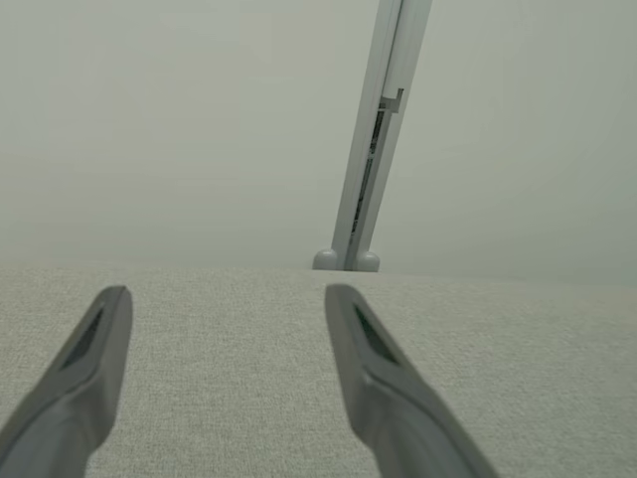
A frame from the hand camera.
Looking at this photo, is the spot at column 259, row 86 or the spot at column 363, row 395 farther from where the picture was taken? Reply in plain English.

My answer is the spot at column 259, row 86.

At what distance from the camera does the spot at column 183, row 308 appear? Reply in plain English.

It's roughly 370mm from the lens.

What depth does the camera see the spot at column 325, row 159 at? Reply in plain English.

Estimated at 788mm.

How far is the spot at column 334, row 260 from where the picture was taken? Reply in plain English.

I'd estimate 858mm.

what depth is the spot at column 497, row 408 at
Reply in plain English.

It's 314mm away.

